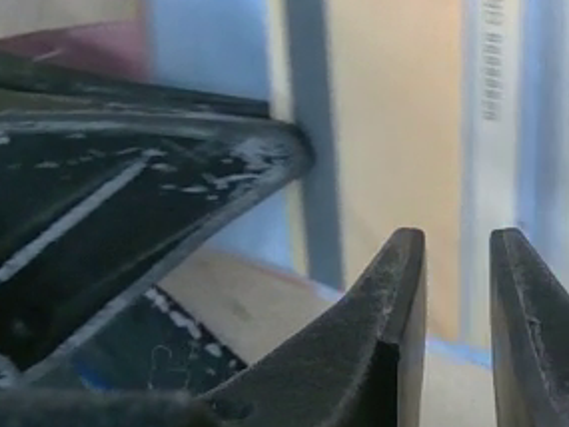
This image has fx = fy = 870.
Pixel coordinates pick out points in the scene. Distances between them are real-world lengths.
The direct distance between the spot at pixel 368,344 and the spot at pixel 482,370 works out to 121 mm.
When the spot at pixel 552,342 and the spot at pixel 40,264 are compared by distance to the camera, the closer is the spot at pixel 552,342.
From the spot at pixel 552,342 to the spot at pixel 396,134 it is 103 mm.
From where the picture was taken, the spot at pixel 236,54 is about 221 mm away.
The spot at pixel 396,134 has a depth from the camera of 188 mm.
